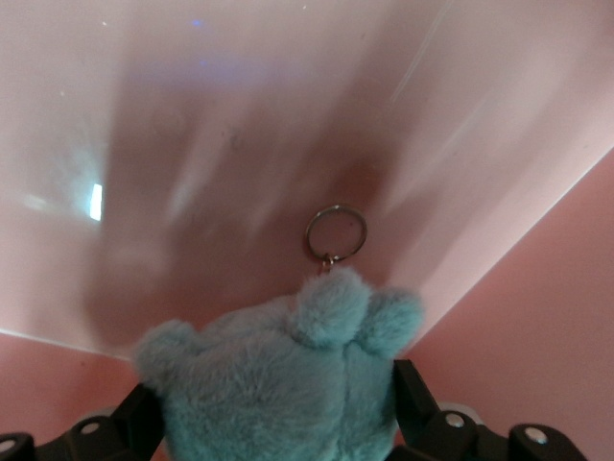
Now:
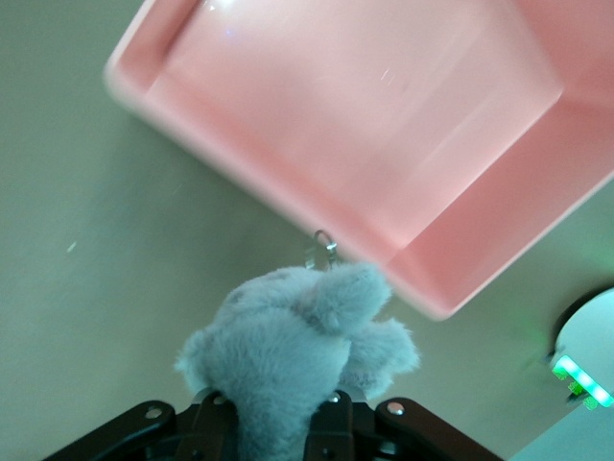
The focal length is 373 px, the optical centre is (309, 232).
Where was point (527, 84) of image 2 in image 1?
[582, 80]
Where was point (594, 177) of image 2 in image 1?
out of view
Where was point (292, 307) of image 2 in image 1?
moved
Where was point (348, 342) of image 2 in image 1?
moved
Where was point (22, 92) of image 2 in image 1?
out of view
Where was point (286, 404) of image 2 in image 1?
moved
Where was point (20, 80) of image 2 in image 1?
out of view
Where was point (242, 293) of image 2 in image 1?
moved
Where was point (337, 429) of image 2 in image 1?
on the gripper
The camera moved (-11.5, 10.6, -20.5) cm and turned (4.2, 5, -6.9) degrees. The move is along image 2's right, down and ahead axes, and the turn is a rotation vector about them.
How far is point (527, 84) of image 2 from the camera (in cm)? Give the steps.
In image 1: (582, 80)
Lens distortion: small
Without the rotation = (582, 80) rotated by (-4.2, -5, 6.9) degrees = (543, 148)
Shift in y = 148 - 84 = 64 px
Pixels from centre = 148 - 232 = -84 px
Depth = (focal length * move down - pixels from centre * move ahead) / shift = (373 * 10.6 - (-84) * (-20.5)) / 64 = (3953.8 - 1722) / 64 = 2231.8 / 64 = 34.9 cm
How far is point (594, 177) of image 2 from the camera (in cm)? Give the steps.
In image 1: out of view, so can't triangulate
Depth ~ 30.0 cm
